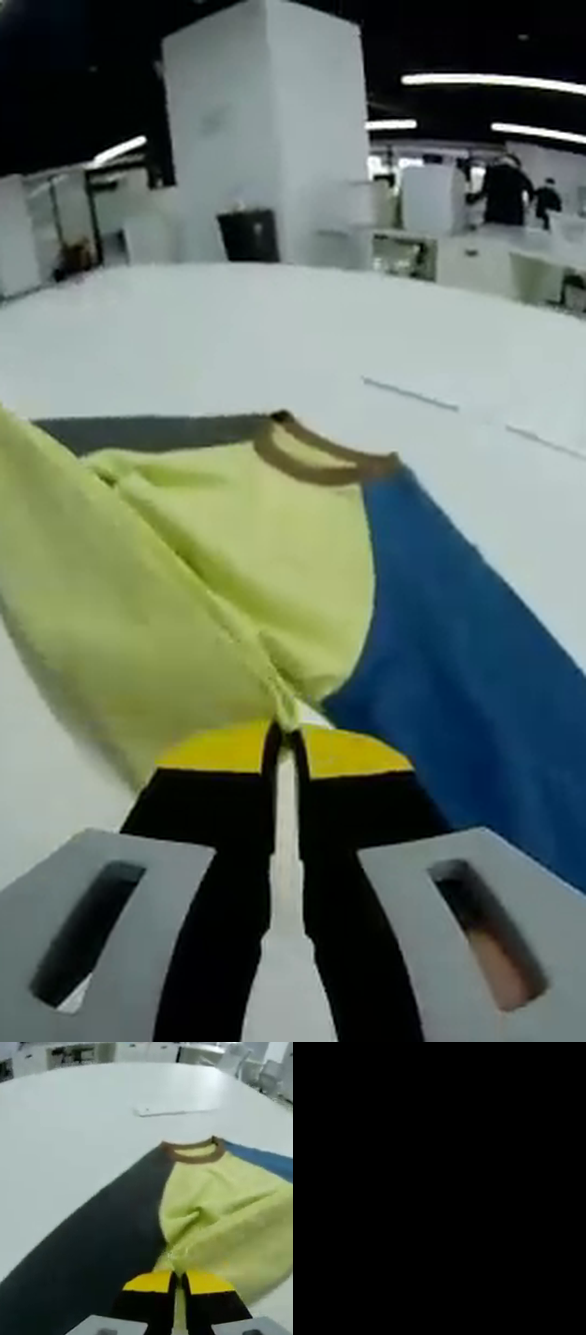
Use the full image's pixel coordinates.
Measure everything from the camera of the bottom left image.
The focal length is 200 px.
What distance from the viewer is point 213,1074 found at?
91.3cm

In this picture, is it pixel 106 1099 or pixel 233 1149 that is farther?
pixel 106 1099

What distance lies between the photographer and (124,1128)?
1.354 ft

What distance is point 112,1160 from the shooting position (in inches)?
13.32

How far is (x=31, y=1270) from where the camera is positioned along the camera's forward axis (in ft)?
0.632

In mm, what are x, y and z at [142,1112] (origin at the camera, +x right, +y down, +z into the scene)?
(-13, -187, 468)

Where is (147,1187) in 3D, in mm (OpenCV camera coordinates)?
(1, -1, 295)

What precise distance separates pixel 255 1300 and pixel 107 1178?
10.61 inches

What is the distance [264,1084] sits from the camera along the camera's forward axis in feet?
8.873

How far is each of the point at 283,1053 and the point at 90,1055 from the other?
166.19 inches

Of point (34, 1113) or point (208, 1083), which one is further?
point (208, 1083)

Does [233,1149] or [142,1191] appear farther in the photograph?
[233,1149]

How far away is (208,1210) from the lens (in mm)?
254

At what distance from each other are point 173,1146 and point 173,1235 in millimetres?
197

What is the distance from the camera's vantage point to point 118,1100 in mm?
513

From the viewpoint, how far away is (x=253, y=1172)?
348 mm

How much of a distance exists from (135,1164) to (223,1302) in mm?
282
